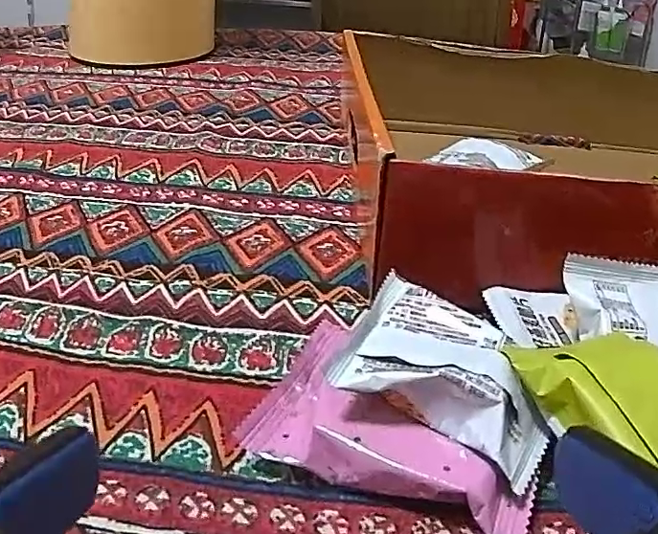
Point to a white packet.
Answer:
[480,153]

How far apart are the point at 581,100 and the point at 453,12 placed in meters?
0.798

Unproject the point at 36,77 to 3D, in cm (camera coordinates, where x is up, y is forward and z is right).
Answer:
(16.4, 56.8, -25.2)

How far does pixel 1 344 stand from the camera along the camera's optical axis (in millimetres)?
263

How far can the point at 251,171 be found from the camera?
423 millimetres

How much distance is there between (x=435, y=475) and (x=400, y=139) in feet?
1.033

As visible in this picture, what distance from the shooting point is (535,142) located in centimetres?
50.1

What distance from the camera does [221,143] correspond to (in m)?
0.455

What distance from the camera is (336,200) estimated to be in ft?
1.297

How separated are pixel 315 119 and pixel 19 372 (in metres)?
0.313

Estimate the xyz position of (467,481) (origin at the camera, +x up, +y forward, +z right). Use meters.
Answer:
(-0.062, 0.199, 0.040)

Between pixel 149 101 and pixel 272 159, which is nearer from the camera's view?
pixel 272 159

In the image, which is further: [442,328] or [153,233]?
[153,233]

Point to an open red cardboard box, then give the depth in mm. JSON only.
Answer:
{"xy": [628, 222], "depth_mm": 286}

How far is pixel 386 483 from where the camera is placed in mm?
209

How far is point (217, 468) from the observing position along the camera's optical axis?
22.2 cm

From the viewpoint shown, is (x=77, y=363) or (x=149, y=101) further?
(x=149, y=101)

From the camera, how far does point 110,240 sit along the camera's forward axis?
0.340 m

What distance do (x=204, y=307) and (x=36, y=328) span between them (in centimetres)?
7.1
